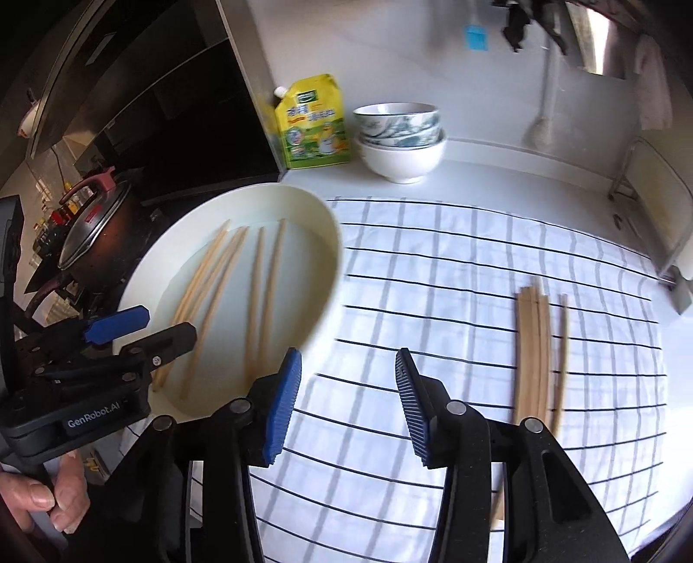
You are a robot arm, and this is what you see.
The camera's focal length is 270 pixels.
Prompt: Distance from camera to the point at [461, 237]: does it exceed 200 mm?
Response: yes

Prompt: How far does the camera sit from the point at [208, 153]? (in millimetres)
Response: about 427 mm

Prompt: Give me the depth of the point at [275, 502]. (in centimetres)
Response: about 17.7 cm

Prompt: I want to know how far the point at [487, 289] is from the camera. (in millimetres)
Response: about 259 mm

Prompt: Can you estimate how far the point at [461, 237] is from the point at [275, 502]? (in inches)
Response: about 13.6 in

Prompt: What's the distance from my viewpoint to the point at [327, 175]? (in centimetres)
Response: about 43.7 cm

